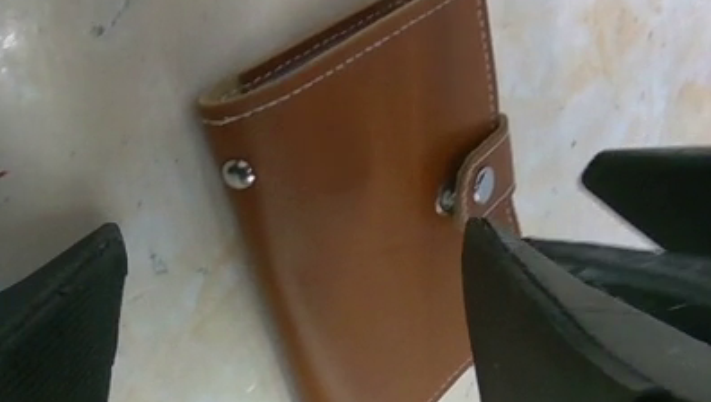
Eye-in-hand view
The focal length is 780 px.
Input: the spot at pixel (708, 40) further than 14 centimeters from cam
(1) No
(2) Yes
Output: 2
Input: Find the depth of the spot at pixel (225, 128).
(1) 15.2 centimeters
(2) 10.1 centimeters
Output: 1
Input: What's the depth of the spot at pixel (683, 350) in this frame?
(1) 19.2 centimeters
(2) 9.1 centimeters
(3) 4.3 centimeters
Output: 2
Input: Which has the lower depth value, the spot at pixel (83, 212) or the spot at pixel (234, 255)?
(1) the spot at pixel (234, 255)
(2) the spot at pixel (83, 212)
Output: 2
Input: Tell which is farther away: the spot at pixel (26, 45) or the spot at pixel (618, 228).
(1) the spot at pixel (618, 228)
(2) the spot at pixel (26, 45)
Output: 1
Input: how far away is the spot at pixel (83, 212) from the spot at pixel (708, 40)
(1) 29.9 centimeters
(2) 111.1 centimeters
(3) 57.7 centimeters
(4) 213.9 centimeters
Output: 1
